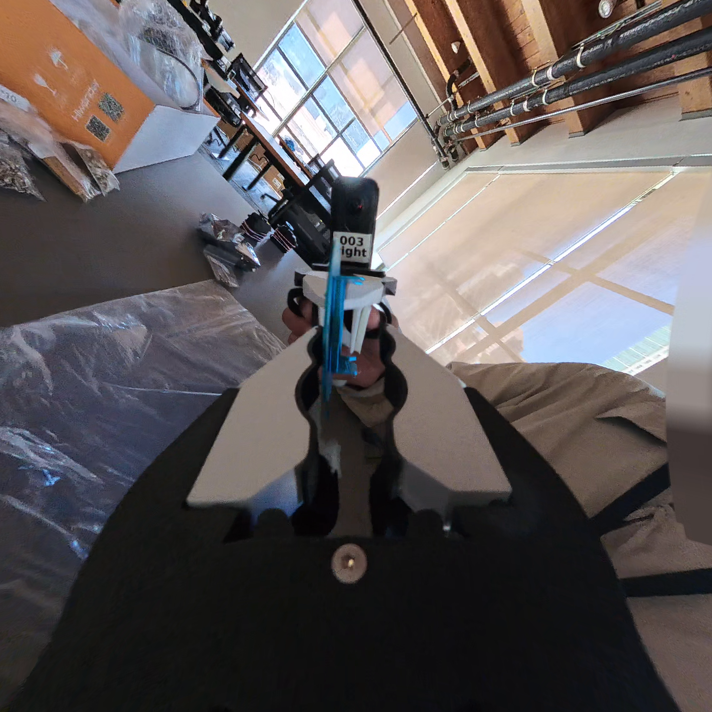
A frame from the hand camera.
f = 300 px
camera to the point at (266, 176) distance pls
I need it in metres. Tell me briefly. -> Roughly 4.52 m.
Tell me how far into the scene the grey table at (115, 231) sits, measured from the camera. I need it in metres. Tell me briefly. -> Its depth is about 0.27 m.
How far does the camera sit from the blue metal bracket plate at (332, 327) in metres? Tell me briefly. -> Roughly 0.14 m from the viewpoint.
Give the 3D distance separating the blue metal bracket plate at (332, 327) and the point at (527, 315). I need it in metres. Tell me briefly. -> That's roughly 2.60 m.
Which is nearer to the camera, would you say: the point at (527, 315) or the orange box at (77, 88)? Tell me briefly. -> Closer: the orange box at (77, 88)
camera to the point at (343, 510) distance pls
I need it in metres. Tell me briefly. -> 0.28 m from the camera.
